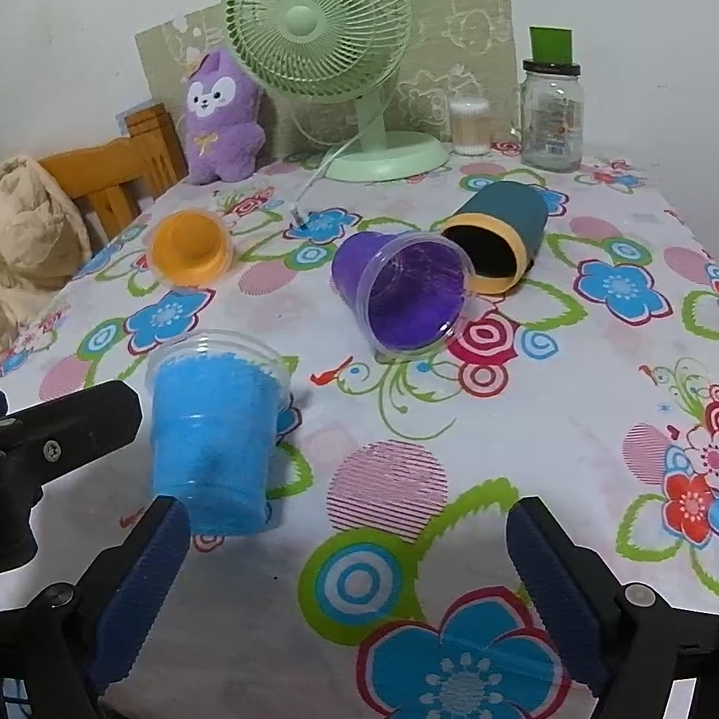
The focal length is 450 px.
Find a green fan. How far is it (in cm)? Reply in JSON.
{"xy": [316, 3], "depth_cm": 32.2}
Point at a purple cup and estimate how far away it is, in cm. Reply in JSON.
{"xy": [405, 285], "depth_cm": 29.7}
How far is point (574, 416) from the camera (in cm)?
22.0
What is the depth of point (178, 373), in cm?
19.5
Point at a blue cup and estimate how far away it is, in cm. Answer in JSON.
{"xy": [219, 387], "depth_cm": 19.3}
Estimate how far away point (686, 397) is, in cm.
21.1
